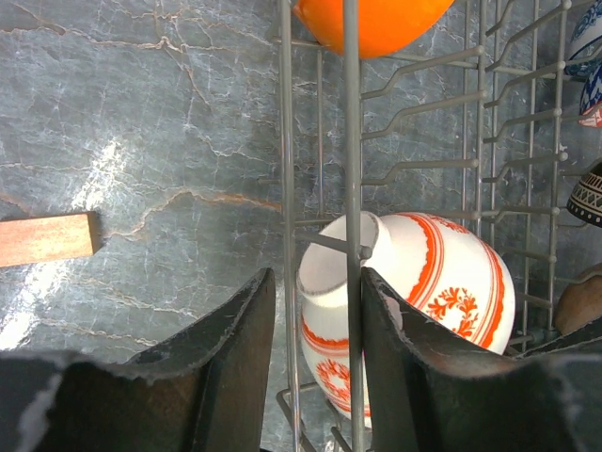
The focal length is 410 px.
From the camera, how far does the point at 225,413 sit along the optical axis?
70 millimetres

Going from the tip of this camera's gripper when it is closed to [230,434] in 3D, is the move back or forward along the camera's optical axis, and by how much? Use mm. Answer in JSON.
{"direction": "back", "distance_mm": 74}

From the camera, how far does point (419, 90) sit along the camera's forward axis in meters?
0.319

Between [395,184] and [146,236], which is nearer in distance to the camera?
[146,236]

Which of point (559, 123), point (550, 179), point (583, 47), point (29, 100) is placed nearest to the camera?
point (29, 100)

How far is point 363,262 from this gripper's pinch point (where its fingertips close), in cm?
1.9

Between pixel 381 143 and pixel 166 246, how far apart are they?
0.174 metres

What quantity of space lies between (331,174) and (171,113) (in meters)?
0.117

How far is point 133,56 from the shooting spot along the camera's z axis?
25.4 cm

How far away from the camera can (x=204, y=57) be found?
0.877ft

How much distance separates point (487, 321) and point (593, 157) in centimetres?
33.1

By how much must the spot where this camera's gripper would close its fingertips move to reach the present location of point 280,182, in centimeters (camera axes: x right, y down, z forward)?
(-1.9, -5.0, 14.1)

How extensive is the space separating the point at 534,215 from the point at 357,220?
296 millimetres

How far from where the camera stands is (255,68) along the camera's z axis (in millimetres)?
278

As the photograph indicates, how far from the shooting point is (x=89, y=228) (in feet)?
0.770

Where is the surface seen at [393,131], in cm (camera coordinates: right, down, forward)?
(7.3, -7.4, 31.5)

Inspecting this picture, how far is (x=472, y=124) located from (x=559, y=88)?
7.5cm

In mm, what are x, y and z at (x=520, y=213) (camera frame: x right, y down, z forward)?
(201, -12, 360)

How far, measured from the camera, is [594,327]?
0.163 meters

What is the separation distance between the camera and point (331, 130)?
0.981ft

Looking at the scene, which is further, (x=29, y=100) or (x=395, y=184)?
(x=395, y=184)

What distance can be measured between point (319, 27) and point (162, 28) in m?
0.109

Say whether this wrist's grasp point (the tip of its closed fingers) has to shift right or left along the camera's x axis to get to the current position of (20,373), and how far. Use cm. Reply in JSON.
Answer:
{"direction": "left", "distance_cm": 2.9}

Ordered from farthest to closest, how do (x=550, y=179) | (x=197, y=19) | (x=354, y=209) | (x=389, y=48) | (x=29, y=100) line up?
(x=550, y=179), (x=197, y=19), (x=29, y=100), (x=389, y=48), (x=354, y=209)

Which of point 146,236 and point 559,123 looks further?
point 559,123

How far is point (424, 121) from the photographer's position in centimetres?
32.3

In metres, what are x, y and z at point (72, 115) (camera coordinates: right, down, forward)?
(-0.136, -0.066, 0.248)
